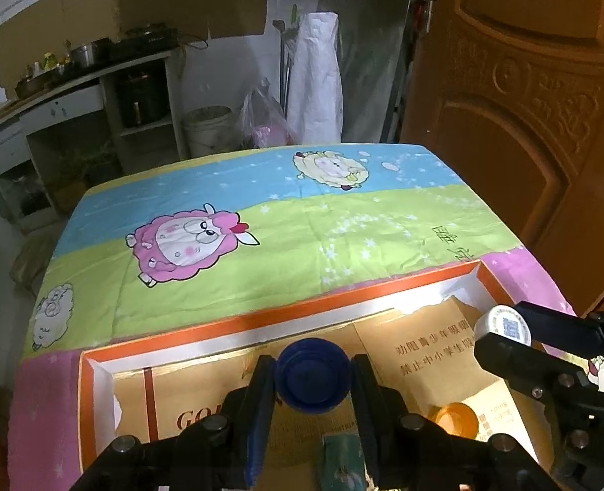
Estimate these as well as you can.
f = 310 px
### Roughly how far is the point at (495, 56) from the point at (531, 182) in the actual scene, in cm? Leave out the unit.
31.2

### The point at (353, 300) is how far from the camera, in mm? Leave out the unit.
198

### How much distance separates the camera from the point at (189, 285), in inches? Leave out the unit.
9.4

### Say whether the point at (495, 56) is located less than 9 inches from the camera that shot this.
No.

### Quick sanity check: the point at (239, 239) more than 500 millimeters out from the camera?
No.

